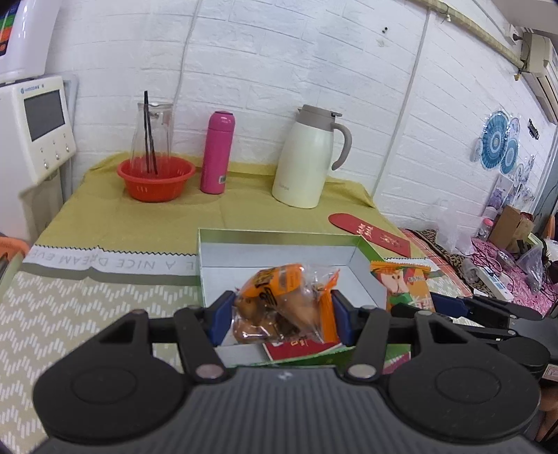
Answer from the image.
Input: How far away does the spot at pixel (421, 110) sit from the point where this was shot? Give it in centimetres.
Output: roughly 74 cm
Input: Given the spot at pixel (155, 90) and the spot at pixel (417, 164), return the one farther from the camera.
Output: the spot at pixel (417, 164)
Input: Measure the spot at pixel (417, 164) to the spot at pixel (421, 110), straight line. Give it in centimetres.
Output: roughly 21 cm
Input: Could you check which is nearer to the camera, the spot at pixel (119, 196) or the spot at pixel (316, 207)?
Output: the spot at pixel (119, 196)
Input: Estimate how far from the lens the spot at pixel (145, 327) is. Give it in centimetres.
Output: roughly 8 cm
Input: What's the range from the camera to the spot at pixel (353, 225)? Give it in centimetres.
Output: roughly 64 cm
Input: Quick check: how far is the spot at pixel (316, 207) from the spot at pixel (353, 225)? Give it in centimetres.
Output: roughly 11 cm
